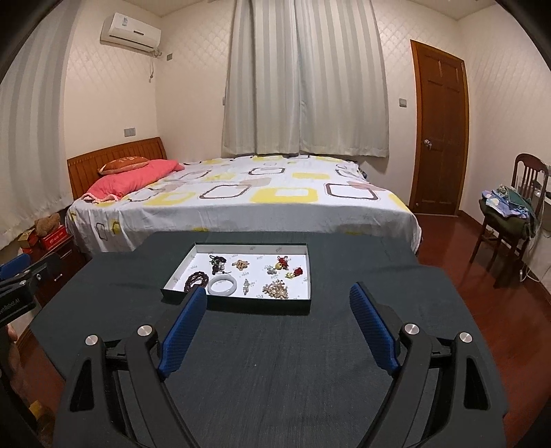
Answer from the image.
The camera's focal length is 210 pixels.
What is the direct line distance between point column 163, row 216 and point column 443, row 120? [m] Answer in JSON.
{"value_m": 2.692}

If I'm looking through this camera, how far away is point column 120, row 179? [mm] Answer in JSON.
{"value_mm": 1158}

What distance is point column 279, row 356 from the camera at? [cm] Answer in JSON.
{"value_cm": 30.5}

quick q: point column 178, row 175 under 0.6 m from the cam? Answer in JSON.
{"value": false}

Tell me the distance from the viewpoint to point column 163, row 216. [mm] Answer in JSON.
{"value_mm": 825}

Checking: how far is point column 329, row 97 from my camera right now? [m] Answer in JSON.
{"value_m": 1.639}

